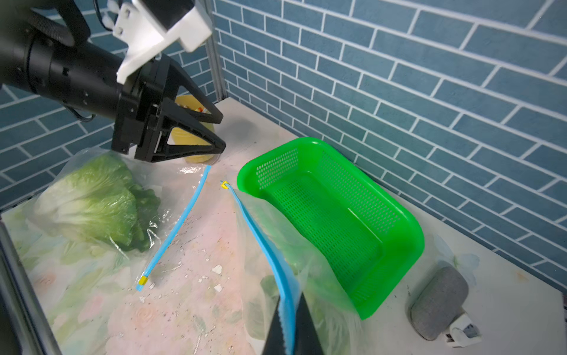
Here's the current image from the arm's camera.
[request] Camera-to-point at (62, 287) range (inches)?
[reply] 15.4 inches
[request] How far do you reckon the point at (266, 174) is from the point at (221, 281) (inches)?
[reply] 10.1 inches
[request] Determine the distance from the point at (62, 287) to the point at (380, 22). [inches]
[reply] 31.7 inches
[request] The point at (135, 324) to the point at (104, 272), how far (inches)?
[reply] 5.1 inches
